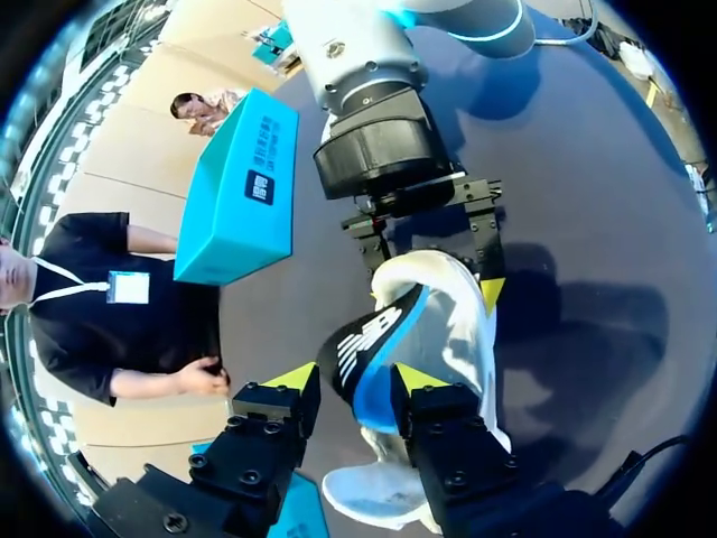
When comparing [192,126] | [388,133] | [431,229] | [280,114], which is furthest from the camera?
[192,126]

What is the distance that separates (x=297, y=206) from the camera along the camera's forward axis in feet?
1.286

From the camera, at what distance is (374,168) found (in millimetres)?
101

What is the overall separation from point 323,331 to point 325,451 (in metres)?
0.195

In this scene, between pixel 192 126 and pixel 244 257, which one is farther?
pixel 192 126

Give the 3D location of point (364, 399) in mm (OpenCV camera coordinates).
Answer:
(4, 62, 106)

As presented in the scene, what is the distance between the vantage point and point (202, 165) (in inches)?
20.48

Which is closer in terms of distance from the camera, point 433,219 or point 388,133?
point 388,133

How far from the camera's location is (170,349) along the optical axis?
0.473 meters

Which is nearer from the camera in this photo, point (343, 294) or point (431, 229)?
point (431, 229)

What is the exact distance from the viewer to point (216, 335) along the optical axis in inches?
21.30

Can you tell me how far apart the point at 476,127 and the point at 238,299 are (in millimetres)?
542

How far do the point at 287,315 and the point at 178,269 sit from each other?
0.323 metres

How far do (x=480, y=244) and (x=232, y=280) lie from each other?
1.686ft

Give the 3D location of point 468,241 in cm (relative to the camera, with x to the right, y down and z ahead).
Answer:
(11.3, -3.3, 21.7)

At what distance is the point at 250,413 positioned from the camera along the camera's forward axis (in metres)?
0.073

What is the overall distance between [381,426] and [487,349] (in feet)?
0.259

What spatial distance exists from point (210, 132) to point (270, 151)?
1288 millimetres

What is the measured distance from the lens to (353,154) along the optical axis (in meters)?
0.101

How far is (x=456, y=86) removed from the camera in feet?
0.766

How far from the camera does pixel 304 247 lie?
1.194ft

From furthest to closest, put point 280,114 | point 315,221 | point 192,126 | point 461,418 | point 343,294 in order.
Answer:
point 192,126 → point 280,114 → point 315,221 → point 343,294 → point 461,418

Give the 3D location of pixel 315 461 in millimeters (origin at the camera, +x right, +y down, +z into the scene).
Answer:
(-67, 306, 296)
